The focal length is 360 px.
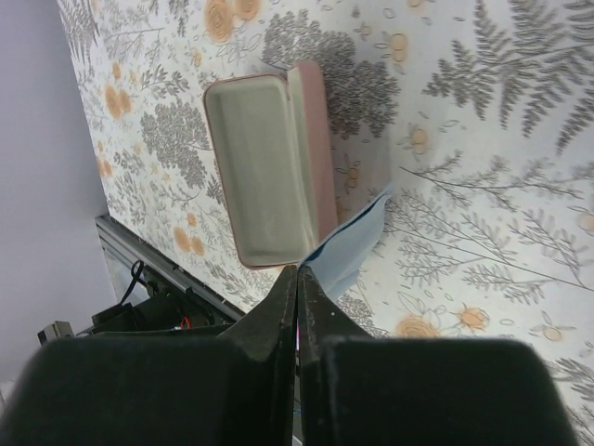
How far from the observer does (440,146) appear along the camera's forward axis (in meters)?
0.231

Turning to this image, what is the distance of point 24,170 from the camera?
25.13 inches

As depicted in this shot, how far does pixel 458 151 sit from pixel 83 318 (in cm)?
88.9

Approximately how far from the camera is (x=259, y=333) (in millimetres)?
78

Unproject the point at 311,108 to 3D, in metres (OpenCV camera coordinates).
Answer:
(0.007, -0.073, 0.223)

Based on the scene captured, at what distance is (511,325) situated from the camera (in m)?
0.241

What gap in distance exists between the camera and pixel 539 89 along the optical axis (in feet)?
0.612

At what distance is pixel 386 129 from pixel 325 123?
0.050 metres

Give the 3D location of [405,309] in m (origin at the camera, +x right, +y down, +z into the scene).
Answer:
(0.086, 0.068, 0.297)

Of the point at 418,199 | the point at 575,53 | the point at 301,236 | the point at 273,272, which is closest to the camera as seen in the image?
the point at 575,53

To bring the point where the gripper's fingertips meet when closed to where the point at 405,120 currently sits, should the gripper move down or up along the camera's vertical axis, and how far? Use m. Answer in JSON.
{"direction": "up", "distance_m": 0.090}

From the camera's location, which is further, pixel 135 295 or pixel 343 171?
pixel 135 295

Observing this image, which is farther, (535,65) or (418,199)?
(418,199)

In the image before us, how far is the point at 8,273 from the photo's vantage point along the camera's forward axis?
679mm

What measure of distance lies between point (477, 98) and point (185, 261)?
1.479ft

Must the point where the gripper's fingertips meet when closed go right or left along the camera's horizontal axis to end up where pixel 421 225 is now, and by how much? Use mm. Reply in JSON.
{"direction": "right", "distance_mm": 89}

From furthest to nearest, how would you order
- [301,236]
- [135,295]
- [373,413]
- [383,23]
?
[135,295]
[301,236]
[383,23]
[373,413]

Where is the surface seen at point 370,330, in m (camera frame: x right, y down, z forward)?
(0.015, 0.023, 0.079)

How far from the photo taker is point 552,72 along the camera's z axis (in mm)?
181

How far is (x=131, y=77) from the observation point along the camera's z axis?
459 millimetres

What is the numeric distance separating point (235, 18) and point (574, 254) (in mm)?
304

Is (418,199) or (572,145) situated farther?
(418,199)

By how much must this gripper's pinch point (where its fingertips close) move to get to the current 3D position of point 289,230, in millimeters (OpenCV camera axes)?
(-9, -16, 189)

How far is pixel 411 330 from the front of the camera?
0.300m

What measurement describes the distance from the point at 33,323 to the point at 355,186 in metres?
0.791

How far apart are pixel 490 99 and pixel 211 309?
451 millimetres

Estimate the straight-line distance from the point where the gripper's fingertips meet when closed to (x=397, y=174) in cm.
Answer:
14.2
